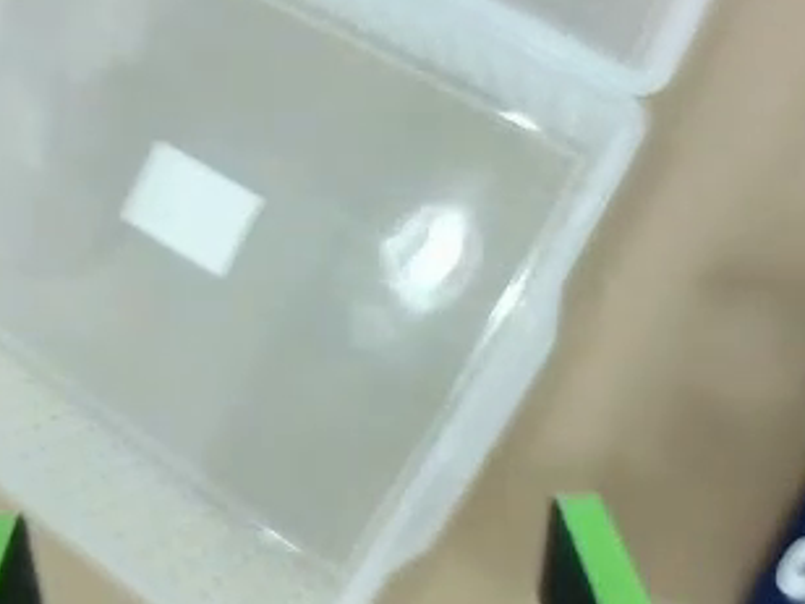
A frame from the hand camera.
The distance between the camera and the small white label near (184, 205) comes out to 37 centimetres.
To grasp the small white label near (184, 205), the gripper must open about 4 centimetres.
